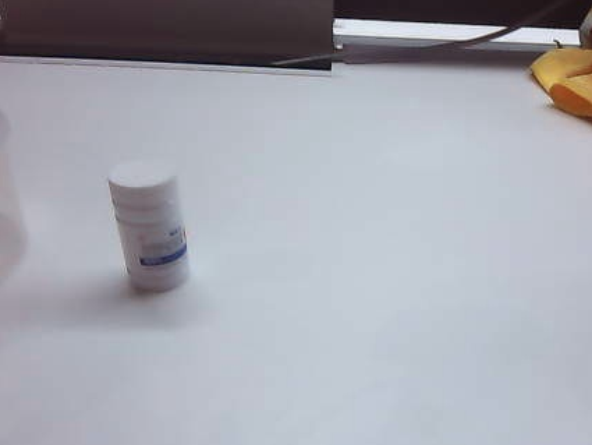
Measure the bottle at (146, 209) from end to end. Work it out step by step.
True span ≈ 6.8 cm
Edge pixels: (139, 161), (160, 290)
Span in the image = √((160 - 139)² + (290 - 161)²) = 131 px
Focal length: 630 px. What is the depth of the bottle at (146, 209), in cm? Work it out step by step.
Depth = focal length × true span / span in the image = 630 × 6.8 / 131 = 32.7 cm
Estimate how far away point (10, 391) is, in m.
0.28
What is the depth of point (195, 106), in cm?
56.5
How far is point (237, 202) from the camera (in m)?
0.43
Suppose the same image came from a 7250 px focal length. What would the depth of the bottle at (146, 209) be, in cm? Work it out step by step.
Depth = focal length × true span / span in the image = 7250 × 6.8 / 131 = 376.3 cm
